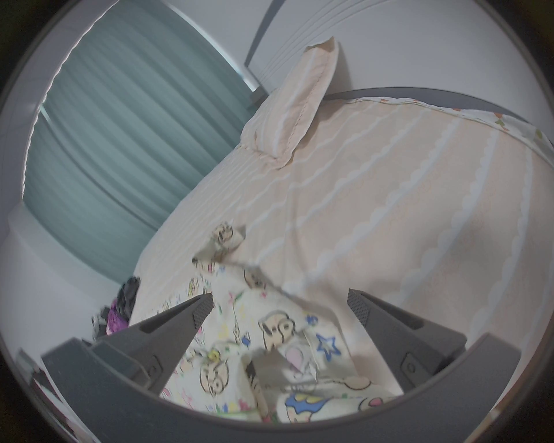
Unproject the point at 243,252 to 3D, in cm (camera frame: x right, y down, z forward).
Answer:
(-5.7, 5.3, 25.5)

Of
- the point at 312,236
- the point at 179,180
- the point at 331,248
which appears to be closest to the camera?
the point at 331,248

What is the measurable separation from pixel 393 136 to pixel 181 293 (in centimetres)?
54.4

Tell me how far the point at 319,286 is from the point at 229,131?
5.124ft

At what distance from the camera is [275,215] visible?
0.263m

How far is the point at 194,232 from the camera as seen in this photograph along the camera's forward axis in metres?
0.476

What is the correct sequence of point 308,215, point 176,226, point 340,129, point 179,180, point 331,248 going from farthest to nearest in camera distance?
point 179,180
point 176,226
point 340,129
point 308,215
point 331,248

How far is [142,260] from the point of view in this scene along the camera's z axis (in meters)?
1.001

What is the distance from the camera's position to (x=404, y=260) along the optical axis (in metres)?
0.112

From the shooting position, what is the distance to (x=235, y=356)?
0.440 ft

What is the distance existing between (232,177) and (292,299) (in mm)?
521

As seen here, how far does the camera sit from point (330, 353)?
0.319 ft

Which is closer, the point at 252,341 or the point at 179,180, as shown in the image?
the point at 252,341

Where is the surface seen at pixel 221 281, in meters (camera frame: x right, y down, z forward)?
(-0.073, 0.080, 0.184)

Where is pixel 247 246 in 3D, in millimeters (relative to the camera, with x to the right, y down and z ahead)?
(-51, 43, 257)

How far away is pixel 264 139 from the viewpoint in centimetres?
42.1

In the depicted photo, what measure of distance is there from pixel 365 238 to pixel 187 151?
5.185 feet

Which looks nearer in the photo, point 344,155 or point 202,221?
point 344,155

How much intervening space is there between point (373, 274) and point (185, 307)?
154 mm

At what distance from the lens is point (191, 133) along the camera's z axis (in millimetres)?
1142

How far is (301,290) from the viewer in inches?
6.11

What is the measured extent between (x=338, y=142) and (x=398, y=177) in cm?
17.1
